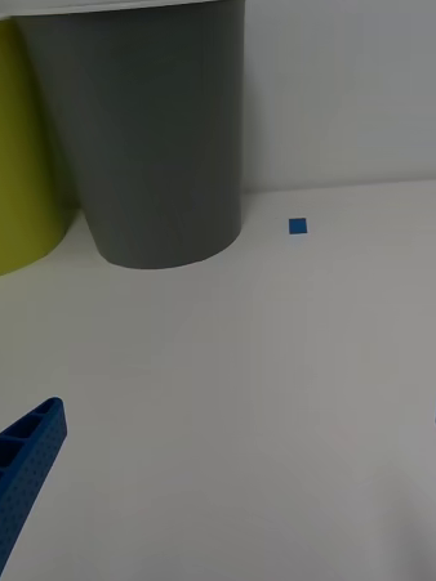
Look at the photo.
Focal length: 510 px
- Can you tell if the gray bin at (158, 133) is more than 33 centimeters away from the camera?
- Yes.
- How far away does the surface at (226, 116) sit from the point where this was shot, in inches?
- 17.9 inches.
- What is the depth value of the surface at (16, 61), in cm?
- 49.3 centimeters.
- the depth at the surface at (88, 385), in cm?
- 38.5 centimeters.
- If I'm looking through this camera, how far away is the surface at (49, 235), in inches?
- 22.9 inches.
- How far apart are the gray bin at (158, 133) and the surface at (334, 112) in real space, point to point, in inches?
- 10.0 inches.
